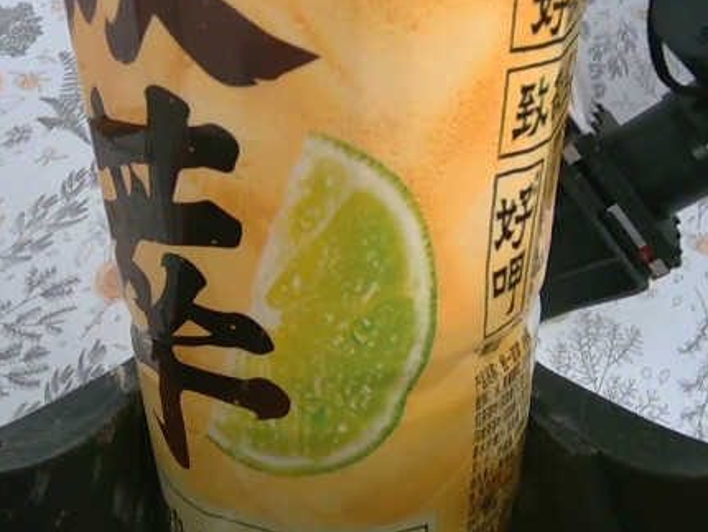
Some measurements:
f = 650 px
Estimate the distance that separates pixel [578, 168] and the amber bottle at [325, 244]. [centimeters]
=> 30
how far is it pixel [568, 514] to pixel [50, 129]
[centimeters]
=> 47
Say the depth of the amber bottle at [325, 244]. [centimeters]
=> 7
